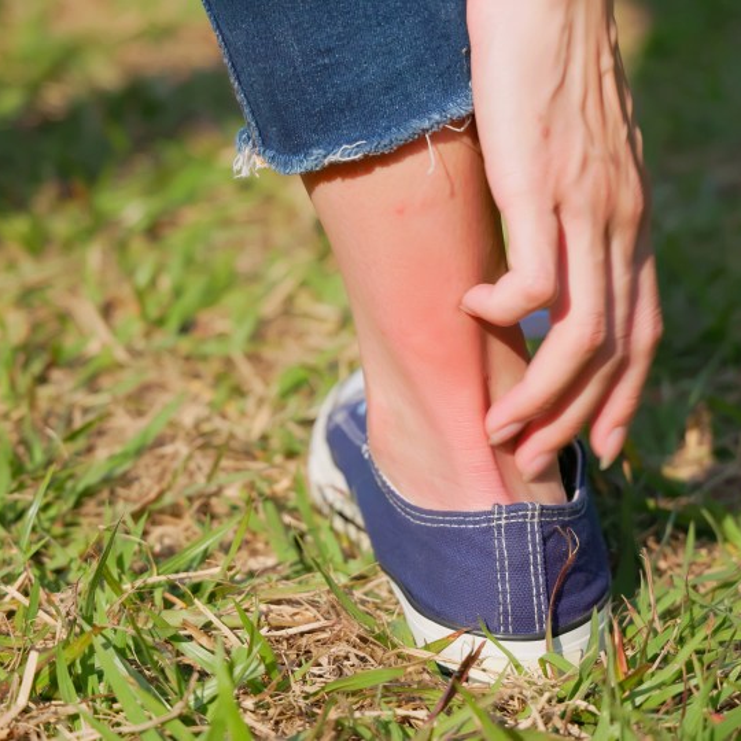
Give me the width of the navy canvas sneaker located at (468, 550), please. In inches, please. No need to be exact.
Approximately 4 inches.

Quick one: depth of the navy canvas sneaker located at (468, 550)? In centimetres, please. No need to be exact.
Approximately 69 centimetres.

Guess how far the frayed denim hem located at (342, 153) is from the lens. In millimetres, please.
Approximately 632 millimetres.

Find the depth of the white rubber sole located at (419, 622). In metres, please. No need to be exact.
Approximately 0.72 metres.

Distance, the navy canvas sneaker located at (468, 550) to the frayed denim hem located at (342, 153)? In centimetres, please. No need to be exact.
Approximately 17 centimetres.

